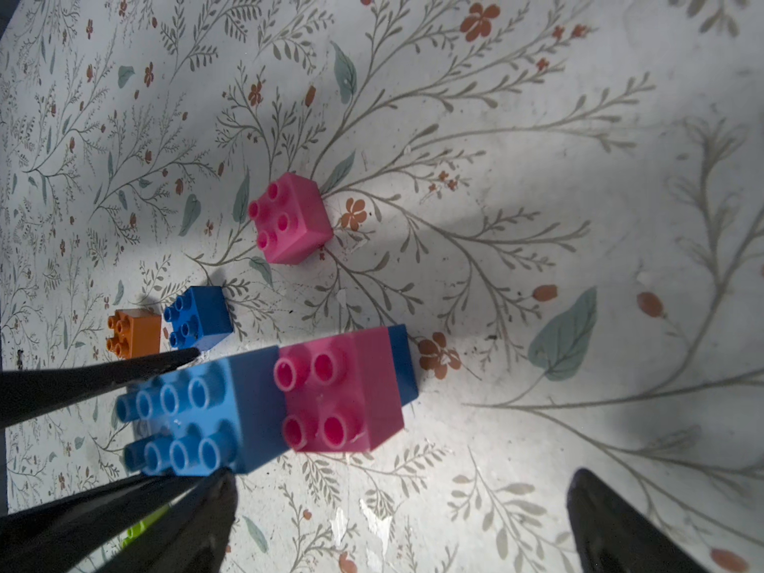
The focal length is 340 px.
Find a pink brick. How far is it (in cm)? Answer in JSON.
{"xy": [288, 214], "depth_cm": 15.6}
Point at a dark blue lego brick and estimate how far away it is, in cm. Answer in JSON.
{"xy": [198, 314], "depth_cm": 20.4}
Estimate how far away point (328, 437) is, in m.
0.094
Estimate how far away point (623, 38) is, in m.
0.109
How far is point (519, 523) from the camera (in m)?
0.128
